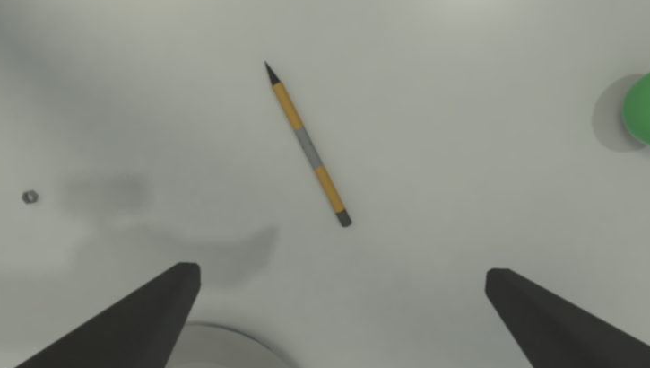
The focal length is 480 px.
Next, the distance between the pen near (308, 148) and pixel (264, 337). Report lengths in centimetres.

17 centimetres.

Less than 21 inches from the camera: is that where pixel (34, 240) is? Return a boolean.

True

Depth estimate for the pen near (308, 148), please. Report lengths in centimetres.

36 centimetres.

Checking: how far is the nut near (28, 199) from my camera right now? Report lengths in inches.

15 inches.

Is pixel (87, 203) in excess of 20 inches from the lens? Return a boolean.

False

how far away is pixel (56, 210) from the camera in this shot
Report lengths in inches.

15 inches.

